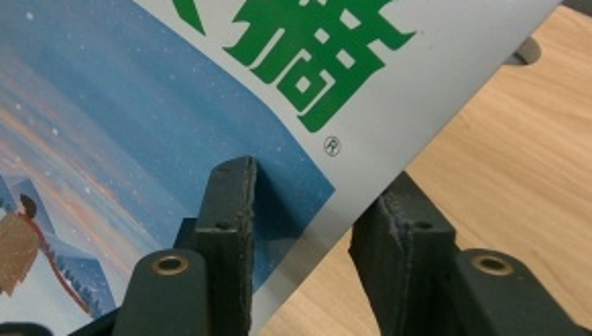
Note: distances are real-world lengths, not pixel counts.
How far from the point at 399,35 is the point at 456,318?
0.157ft

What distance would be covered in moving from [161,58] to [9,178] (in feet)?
0.330

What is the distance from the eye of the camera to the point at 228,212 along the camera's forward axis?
7.5 centimetres

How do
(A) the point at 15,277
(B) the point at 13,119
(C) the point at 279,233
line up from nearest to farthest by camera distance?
1. (C) the point at 279,233
2. (B) the point at 13,119
3. (A) the point at 15,277

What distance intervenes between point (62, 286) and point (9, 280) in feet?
0.093

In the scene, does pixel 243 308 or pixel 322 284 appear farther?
pixel 322 284

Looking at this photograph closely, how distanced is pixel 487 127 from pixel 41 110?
0.256 meters

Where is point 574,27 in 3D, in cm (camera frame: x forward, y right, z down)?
(36.6, 22.2, -11.2)

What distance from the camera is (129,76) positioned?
106 mm

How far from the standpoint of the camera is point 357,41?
0.082 meters

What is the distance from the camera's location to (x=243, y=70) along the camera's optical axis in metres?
0.092

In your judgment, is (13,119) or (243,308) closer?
(243,308)

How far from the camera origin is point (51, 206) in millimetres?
153

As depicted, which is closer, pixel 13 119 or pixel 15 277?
pixel 13 119

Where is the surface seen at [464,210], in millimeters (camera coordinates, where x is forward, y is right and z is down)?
(250, 92, 23)

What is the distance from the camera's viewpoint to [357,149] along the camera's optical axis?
0.283ft

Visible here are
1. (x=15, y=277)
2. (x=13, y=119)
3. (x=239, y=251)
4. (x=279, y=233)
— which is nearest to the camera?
(x=239, y=251)

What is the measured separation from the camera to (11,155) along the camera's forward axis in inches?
6.02

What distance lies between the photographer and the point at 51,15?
0.365 feet

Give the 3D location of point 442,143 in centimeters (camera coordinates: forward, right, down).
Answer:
(27.9, 9.0, -1.5)

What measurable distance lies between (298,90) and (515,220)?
0.205 metres

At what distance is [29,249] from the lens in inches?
6.31
